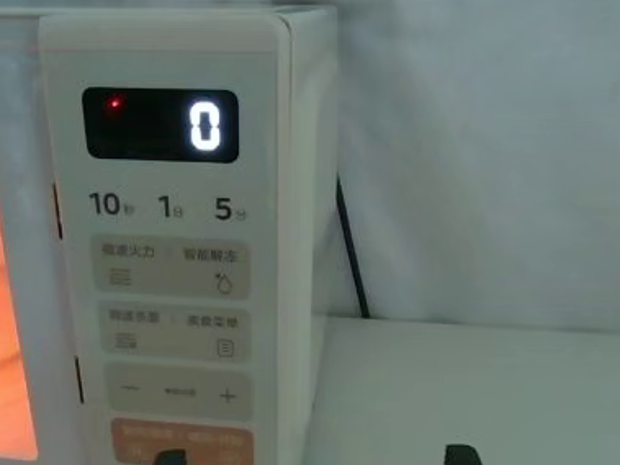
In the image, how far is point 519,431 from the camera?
0.417 m

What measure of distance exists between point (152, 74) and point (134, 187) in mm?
39

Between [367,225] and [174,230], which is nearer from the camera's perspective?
[174,230]

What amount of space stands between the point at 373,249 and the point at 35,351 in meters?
0.336

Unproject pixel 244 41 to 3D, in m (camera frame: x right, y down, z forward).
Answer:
(-0.021, -0.059, 0.201)

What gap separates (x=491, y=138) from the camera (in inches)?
19.37

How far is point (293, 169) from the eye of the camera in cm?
22.3

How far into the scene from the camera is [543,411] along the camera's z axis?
0.437m

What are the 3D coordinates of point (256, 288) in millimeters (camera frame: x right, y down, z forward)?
(-19, 20, 229)

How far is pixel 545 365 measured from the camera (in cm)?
49.2

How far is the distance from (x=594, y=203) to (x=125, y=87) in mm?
405

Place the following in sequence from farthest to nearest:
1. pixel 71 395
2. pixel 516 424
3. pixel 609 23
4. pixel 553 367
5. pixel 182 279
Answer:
pixel 553 367 → pixel 609 23 → pixel 516 424 → pixel 71 395 → pixel 182 279

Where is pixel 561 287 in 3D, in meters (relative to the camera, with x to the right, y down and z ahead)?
(0.204, 0.045, 0.530)

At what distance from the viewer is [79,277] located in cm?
23.4

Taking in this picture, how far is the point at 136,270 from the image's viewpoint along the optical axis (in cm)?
23.0

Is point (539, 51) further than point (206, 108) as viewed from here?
Yes

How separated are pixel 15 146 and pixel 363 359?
332mm

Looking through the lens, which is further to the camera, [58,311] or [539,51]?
[539,51]

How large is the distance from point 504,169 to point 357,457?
0.246 metres

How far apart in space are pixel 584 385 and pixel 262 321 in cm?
32.8

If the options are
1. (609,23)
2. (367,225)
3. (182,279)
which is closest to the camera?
(182,279)

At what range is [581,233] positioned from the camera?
51.1 centimetres

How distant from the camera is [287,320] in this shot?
9.39 inches
